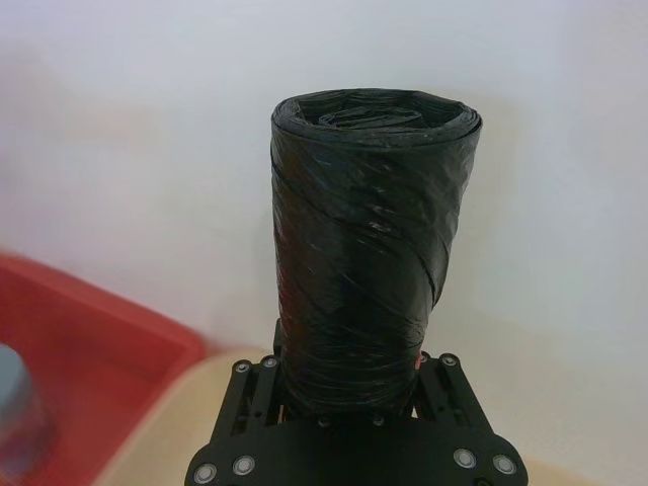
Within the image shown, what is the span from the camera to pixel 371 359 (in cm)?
11.0

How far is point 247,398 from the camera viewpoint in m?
0.13

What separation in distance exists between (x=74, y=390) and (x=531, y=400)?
0.969ft

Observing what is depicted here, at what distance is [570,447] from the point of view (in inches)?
8.71

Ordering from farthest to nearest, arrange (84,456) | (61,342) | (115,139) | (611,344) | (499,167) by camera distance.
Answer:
(61,342) > (84,456) > (115,139) > (611,344) > (499,167)

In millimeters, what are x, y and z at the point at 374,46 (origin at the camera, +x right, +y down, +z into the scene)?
(18, -75, 151)

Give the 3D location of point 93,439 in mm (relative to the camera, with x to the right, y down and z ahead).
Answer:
(-153, 129, 259)

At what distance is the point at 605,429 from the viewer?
8.12 inches

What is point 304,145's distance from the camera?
83 millimetres

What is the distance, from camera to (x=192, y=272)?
9.99 inches

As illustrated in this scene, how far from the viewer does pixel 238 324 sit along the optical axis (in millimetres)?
266

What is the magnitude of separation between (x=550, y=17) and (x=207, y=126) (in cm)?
14.7

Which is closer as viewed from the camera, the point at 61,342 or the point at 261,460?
the point at 261,460

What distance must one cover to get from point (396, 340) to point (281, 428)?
39 millimetres

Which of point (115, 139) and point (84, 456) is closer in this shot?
point (115, 139)

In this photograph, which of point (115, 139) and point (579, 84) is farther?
point (115, 139)

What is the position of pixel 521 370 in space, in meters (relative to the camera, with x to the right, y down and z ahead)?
(0.102, 0.066, 0.205)

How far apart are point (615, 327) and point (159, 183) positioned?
237 millimetres

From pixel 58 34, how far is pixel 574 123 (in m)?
0.24

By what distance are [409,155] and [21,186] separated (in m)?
0.28

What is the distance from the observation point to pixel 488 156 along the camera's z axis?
15.6 cm

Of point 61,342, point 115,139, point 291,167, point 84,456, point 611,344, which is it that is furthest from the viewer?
point 61,342

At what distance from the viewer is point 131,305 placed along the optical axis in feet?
0.88
